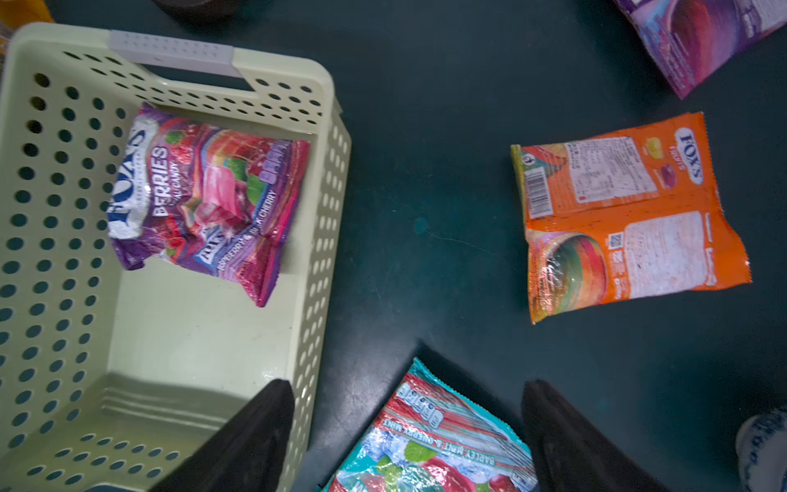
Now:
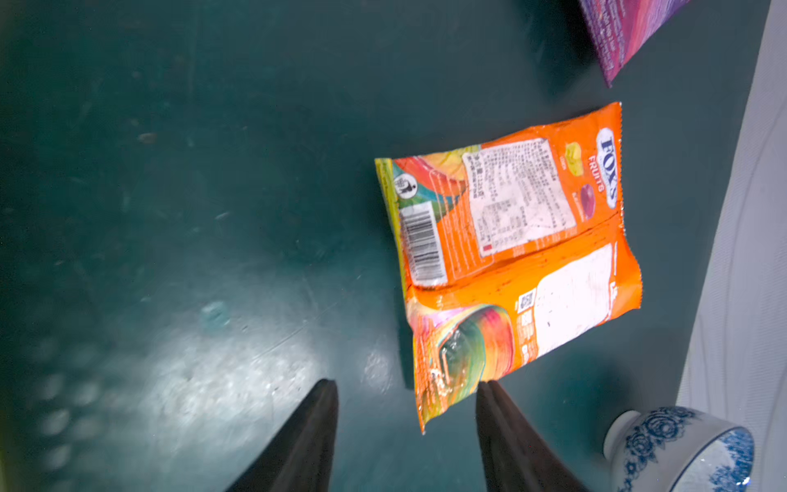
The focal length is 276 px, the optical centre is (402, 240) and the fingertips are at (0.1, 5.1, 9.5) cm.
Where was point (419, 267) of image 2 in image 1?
[534, 206]
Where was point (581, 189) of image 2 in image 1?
[661, 167]
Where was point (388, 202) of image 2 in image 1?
[517, 168]
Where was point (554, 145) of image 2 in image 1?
[636, 140]
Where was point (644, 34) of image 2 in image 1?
[712, 64]
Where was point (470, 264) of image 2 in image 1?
[569, 206]
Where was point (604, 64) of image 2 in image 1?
[676, 86]
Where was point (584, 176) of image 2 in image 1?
[664, 158]
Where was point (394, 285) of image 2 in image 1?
[516, 226]
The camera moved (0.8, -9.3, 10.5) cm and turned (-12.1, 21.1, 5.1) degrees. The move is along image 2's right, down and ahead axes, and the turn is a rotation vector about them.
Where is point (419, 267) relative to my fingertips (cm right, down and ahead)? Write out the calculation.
Same point in image 1: (534, 206)
Lens distortion: small
With the camera's turn undone = (534, 206) rotated by (12.1, -21.1, -5.1) degrees = (421, 143)
Parallax in y = 143 - 267 = -124 px
Pixels from centre = 143 - 240 = -97 px
Depth = (focal length · move down - pixels from centre · move ahead) / parallax = (276 · (-9.3) - (-97) · 10.5) / (-124) = (-2566.8 - (-1018.5)) / (-124) = -1548.3 / (-124) = 12.5 cm
Right of the camera = (x - centre x) · depth / focal length = (419 - 402) · 12.5 / 276 = 0.8 cm
Down from the camera = (y - centre y) · depth / focal length = (267 - 240) · 12.5 / 276 = 1.2 cm
Offset = (right, down, depth) - fingertips = (0.8, 1.2, 12.5) - (0.1, 5.1, 9.5) = (0.7, -3.9, 3.0) cm
Between the fingers? no
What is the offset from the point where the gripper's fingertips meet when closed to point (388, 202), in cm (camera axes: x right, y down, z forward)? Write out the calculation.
Same point in image 1: (517, 168)
Lens distortion: small, but non-square pixels can throw off triangulation
Depth ≈ 12.4 cm
Right of the camera = (x - centre x) · depth / focal length = (388 - 402) · 12.4 / 276 = -0.6 cm
Down from the camera = (y - centre y) · depth / focal length = (202 - 240) · 12.4 / 276 = -1.7 cm
Offset = (right, down, depth) - fingertips = (-0.6, -1.7, 12.4) - (0.1, 5.1, 9.5) = (-0.7, -6.8, 2.9) cm
Between the fingers? no
